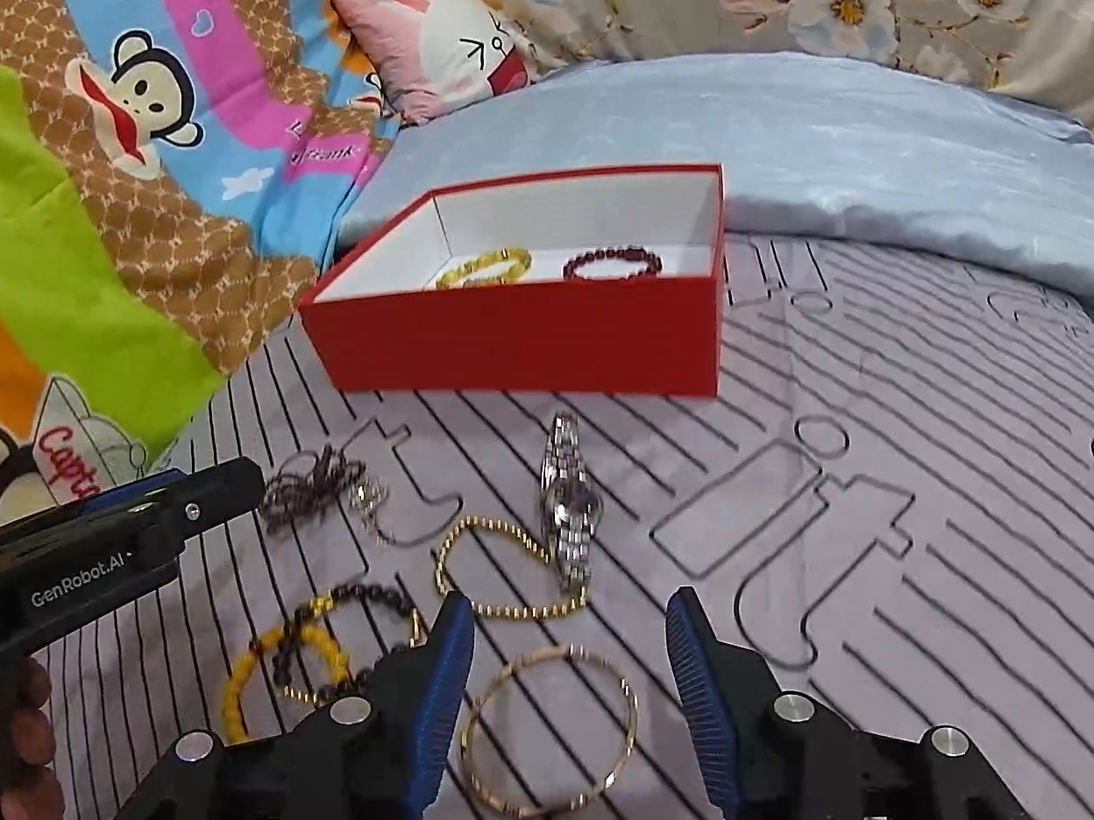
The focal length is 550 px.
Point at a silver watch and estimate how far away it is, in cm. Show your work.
Pixel: (572, 505)
Edges: (540, 501), (602, 501)
Apparent size = 602 − 540 = 62 px
True size ≈ 2.5 cm
Depth = focal length × true size ÷ apparent size = 550 × 2.5 ÷ 62 = 22.2 cm
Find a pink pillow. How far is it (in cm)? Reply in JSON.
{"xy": [441, 51], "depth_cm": 73.5}
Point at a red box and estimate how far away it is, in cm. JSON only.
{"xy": [378, 320], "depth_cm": 26.6}
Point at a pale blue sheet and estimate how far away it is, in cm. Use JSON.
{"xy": [845, 150], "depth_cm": 41.9}
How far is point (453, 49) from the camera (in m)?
0.747
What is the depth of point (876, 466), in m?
0.210
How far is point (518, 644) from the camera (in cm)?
18.9
